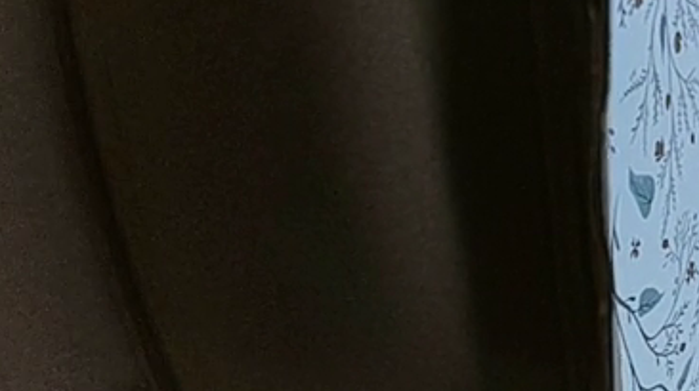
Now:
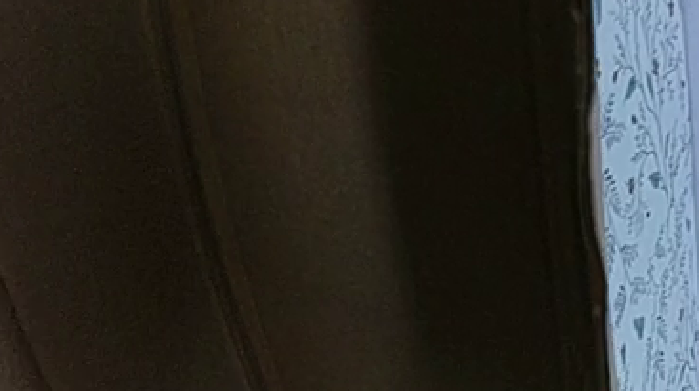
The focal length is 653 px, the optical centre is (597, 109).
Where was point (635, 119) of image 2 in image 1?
out of view
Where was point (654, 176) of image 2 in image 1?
out of view
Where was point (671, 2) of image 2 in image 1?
out of view
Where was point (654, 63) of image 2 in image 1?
out of view
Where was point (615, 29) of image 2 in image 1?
out of view
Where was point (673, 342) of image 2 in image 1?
out of view
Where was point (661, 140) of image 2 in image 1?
out of view
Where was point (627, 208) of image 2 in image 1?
out of view
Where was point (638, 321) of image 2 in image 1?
out of view
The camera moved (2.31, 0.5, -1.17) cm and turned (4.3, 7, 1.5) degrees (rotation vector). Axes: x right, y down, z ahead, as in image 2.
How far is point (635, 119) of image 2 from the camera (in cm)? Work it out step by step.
Same point in image 1: out of view, so can't triangulate
Estimated depth ≈ 47.4 cm
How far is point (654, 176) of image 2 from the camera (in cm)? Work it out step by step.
Same point in image 1: out of view, so can't triangulate
Estimated depth ≈ 52.1 cm
